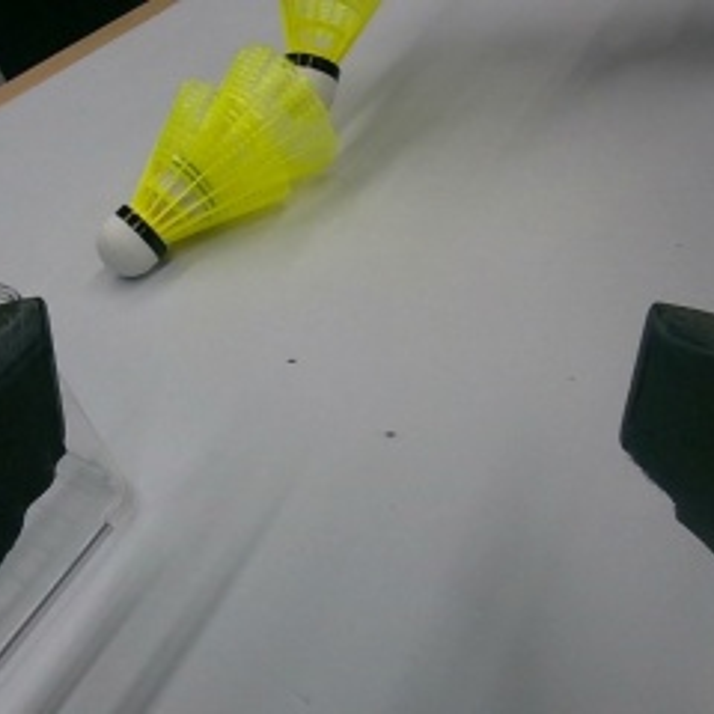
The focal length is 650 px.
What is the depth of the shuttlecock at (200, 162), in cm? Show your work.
True span ≈ 5.0 cm
Edges: (172, 111), (231, 217)
Span in the image = √((231 − 172)² + (217 − 111)²) = 121 px
Depth = focal length × true span / span in the image = 650 × 5.0 / 121 = 26.9 cm
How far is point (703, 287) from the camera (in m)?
0.217
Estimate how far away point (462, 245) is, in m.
0.256
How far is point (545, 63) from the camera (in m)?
0.355
